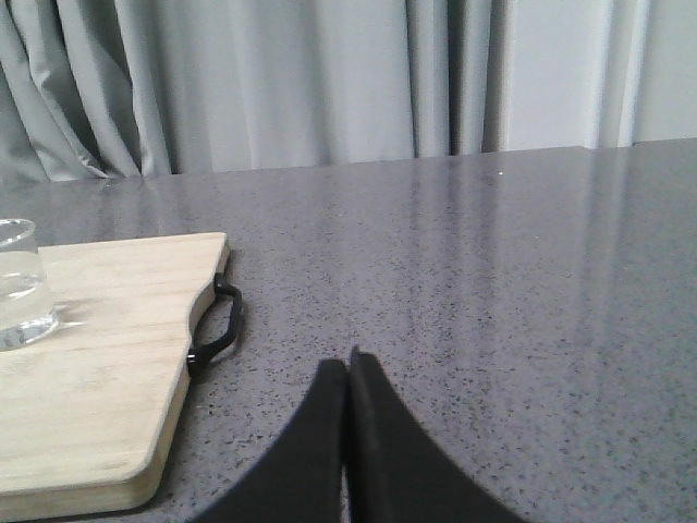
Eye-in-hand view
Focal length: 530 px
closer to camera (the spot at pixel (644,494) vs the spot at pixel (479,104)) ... spot at pixel (644,494)
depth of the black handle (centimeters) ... 34.1
